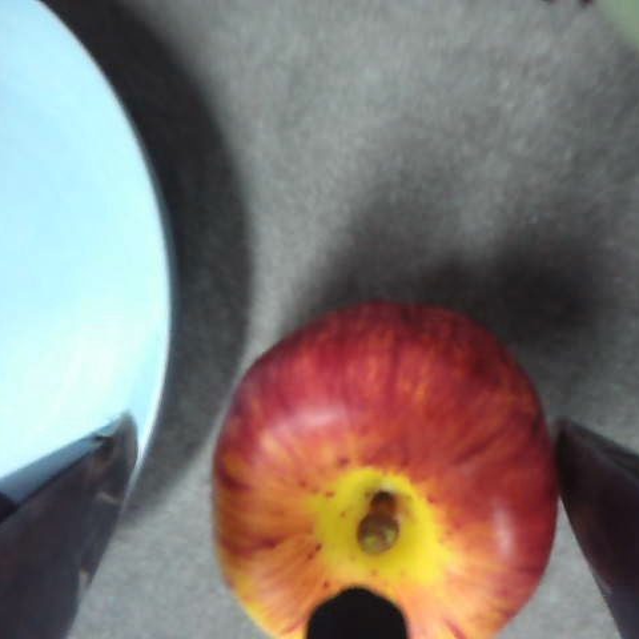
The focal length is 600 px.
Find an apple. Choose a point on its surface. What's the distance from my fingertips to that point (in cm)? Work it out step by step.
Where the fingertips would meet: pixel (346, 433), depth ≈ 13.4 cm
Apple: pixel (382, 465), depth ≈ 10.3 cm
Ahead = object depth - fingertip depth = 10.3 - 13.4 = -3.1 cm
Right of the fingertips ≈ 0.6 cm
Down from the fingertips ≈ 0.0 cm
Straight-line distance = sqrt(ahead^2 + right^2 + down^2) = sqrt((-3.1)^2 + 0.6^2 + 0.0^2) = 3.2 cm
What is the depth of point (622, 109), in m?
0.151
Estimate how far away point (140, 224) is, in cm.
16.5
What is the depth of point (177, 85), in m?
0.176
